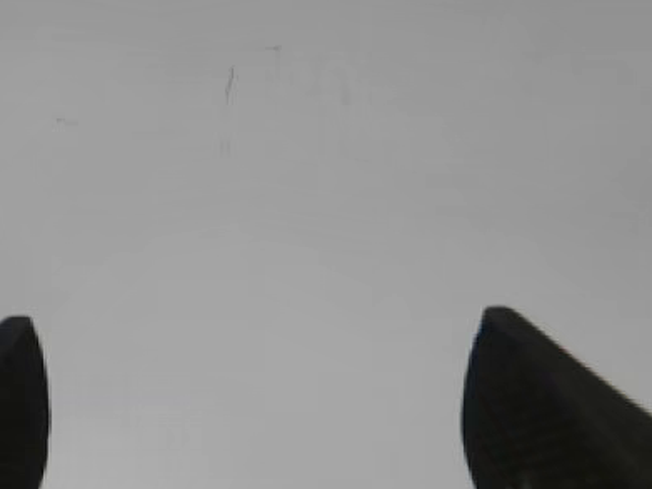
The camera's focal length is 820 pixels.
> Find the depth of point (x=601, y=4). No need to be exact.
That's 20 inches.
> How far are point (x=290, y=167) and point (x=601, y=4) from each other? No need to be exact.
It's about 9 inches.
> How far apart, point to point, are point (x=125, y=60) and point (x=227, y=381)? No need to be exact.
Close to 8 inches.
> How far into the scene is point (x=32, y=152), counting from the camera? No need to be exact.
The camera is 17 inches from point (x=32, y=152).
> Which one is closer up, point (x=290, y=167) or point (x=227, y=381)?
That would be point (x=227, y=381).
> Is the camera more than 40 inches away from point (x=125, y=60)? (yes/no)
no
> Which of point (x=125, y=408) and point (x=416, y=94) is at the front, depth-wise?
Point (x=125, y=408).
